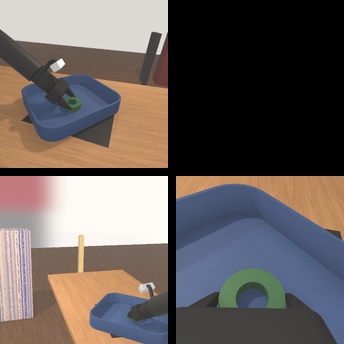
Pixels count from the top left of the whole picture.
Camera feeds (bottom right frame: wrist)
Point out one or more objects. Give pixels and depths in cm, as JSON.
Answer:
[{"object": "tray", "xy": [264, 240], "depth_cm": 18.8}]

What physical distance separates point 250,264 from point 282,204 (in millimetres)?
91

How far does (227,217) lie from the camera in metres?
0.214

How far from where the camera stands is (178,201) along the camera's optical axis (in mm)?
162

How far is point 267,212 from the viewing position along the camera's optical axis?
19.4 centimetres

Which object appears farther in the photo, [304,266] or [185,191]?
[185,191]

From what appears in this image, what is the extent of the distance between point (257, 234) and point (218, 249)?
2.47 inches

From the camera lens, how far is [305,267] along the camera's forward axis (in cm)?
16.4

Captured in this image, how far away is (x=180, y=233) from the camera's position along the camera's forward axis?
7.48 inches

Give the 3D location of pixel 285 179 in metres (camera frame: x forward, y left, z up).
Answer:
(0.314, -0.064, 0.205)

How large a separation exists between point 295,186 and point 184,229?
25.8 cm

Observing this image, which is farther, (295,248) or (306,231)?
(295,248)

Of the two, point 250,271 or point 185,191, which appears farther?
point 185,191

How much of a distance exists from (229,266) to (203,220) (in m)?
0.098

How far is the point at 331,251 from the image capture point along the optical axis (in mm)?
144

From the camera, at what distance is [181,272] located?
153 millimetres

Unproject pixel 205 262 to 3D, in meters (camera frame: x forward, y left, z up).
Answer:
(0.162, 0.070, -0.003)

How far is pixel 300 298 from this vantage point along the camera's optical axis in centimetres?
14.0
